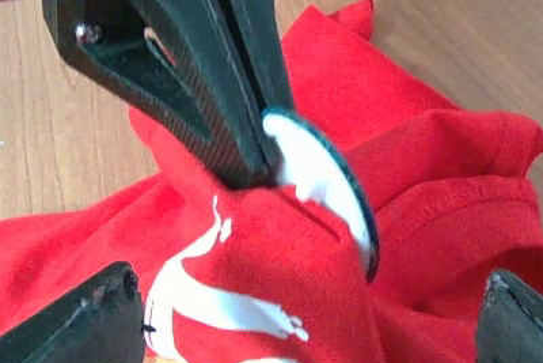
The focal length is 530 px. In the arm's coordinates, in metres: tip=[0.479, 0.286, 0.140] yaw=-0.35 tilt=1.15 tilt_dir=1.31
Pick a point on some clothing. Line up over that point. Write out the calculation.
Clothing: at (274, 339)
Spot straight below the gripper: (313, 290)
Error right in the image: about -0.008 m
Error up in the image: about -0.006 m
Image right, in the arm's axes = (cos(yaw), sin(yaw)) = (cos(-0.35), sin(-0.35)) = (0.939, -0.343)
Image up, in the arm's axes = (-sin(yaw), cos(yaw)) = (0.343, 0.939)
Move = error right * image right + error up * image up = -0.008 * (0.939, -0.343) + (-0.006) * (0.343, 0.939) = (-0.010, -0.003) m
New position = tip + move = (0.479, 0.286) + (-0.010, -0.003) = (0.469, 0.283) m
Length of the move = sqrt((-0.010)^2 + (-0.003)^2) = 0.010 m
Lined up to begin with (within 0.02 m)? 0.010 < 0.02, so yes
